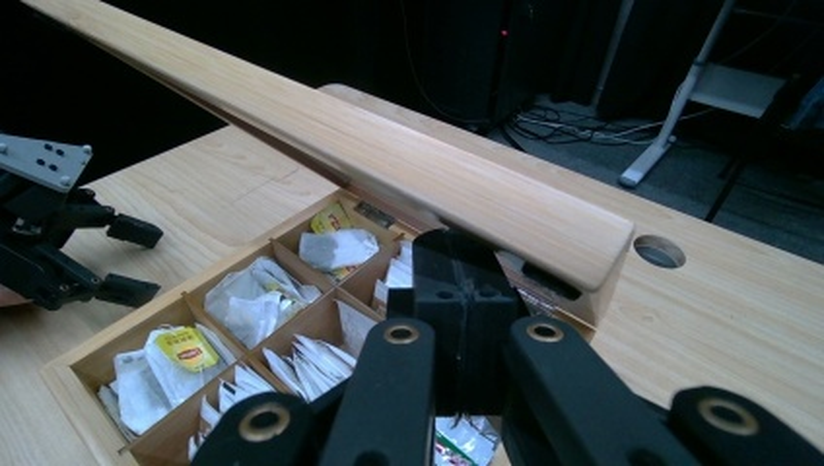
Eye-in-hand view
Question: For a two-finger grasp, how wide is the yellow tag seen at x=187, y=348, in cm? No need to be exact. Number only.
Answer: 2

